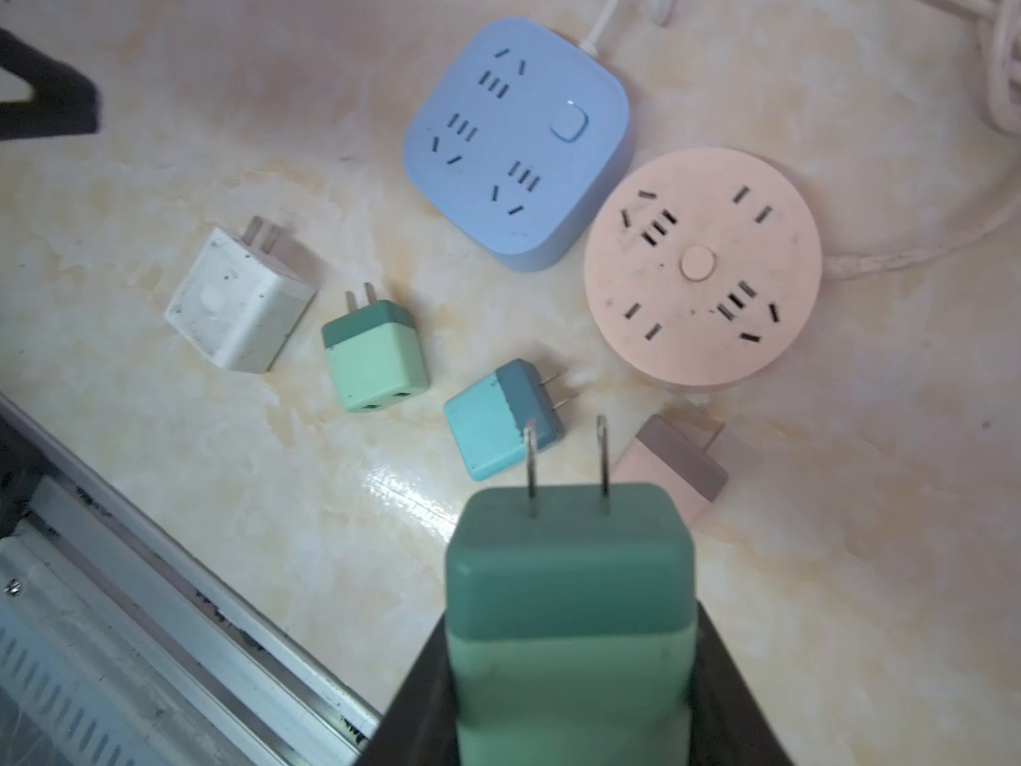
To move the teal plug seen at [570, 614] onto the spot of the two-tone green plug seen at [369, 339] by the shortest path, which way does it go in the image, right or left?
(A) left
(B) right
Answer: A
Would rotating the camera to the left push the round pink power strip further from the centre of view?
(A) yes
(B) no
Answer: A
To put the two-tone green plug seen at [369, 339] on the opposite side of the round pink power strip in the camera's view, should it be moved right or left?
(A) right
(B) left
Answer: A
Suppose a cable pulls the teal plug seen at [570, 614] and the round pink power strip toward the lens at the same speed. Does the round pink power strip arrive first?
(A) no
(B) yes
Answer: A
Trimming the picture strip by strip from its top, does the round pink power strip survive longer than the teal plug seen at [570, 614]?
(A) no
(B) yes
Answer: A
